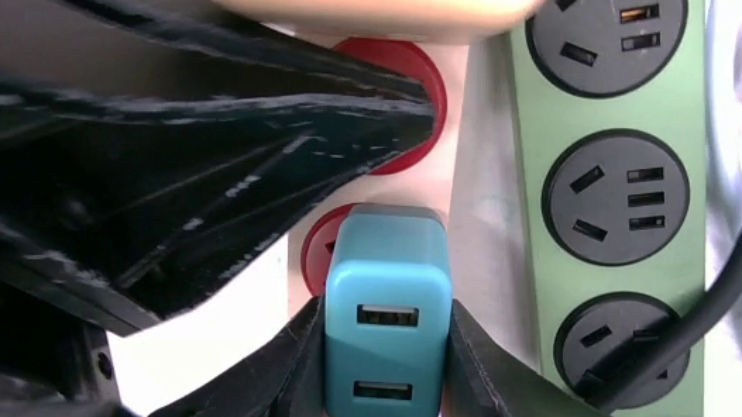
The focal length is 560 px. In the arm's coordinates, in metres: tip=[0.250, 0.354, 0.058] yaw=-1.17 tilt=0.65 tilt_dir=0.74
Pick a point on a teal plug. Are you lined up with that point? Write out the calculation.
Teal plug: pixel (387, 303)
Spot straight below the gripper: (385, 312)
Offset right in the picture ≈ 0.007 m
Offset up in the picture ≈ 0.014 m
Picture right, in the arm's axes = (cos(yaw), sin(yaw)) = (cos(-1.17), sin(-1.17)) = (0.390, -0.921)
Picture up, in the arm's axes = (-sin(yaw), cos(yaw)) = (0.921, 0.390)
Move = offset right × picture right + offset up × picture up = 0.007 × (0.390, -0.921) + 0.014 × (0.921, 0.390) = (0.016, -0.001) m
Goal = tip + move = (0.250, 0.354) + (0.016, -0.001) = (0.266, 0.353) m
Length of the move = √(0.016² + (-0.001)²) = 0.016 m
Lined up (within 0.02 m)? 0.016 < 0.02, so yes
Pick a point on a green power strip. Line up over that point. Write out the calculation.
Green power strip: pixel (610, 92)
Spot straight below the gripper: (385, 312)
Offset right in the picture ≈ 0.054 m
Offset up in the picture ≈ 0.058 m
Picture right, in the arm's axes = (cos(yaw), sin(yaw)) = (cos(-1.17), sin(-1.17)) = (0.390, -0.921)
Picture up, in the arm's axes = (-sin(yaw), cos(yaw)) = (0.921, 0.390)
Move = offset right × picture right + offset up × picture up = 0.054 × (0.390, -0.921) + 0.058 × (0.921, 0.390) = (0.074, -0.027) m
Goal = tip + move = (0.250, 0.354) + (0.074, -0.027) = (0.324, 0.327) m
Length of the move = √(0.074² + (-0.027)²) = 0.079 m
Lined up before the move (within 0.02 m)? 0.079 ≥ 0.02, so no
